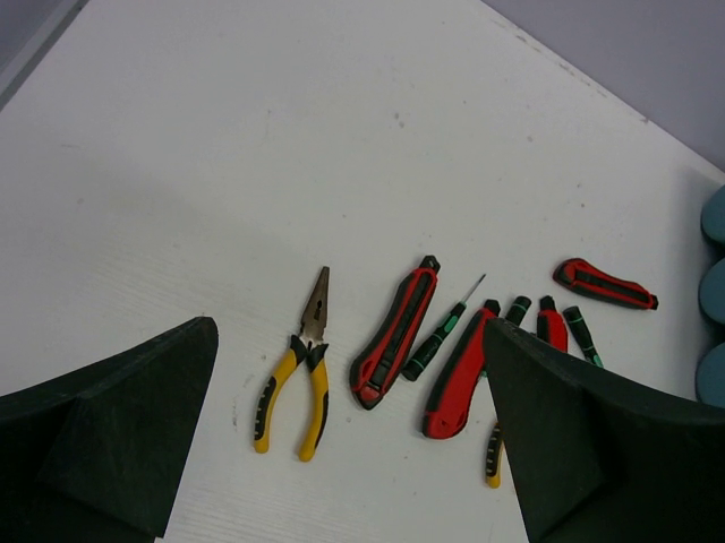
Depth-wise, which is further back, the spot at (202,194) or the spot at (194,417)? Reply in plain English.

Farther: the spot at (202,194)

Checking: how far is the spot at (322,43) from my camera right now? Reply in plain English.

Somewhere near 0.456 meters.

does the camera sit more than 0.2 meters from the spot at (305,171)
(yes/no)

Yes

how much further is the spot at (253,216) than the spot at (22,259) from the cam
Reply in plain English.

The spot at (253,216) is farther by 0.071 meters.

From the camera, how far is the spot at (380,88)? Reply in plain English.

0.471 meters or so.

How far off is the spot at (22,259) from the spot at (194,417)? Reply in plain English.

Close to 0.278 meters.

